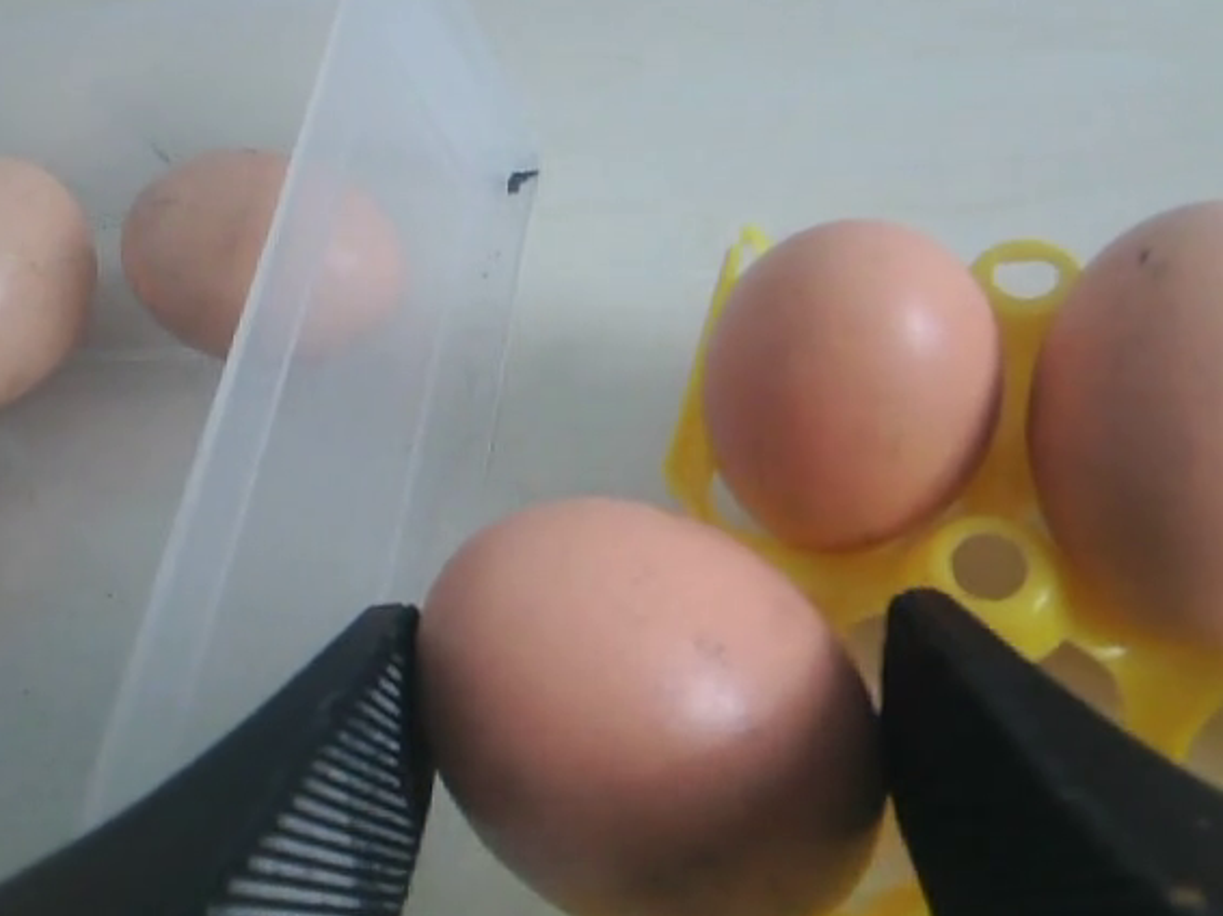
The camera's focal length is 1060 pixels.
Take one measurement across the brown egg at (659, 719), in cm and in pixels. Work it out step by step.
True size ≈ 4.6 cm
Edges: (426, 719), (876, 719)
Size in the image = 876 − 426 = 450 px
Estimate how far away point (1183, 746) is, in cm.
13.3
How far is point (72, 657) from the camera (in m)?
0.21
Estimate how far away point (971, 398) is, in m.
0.13
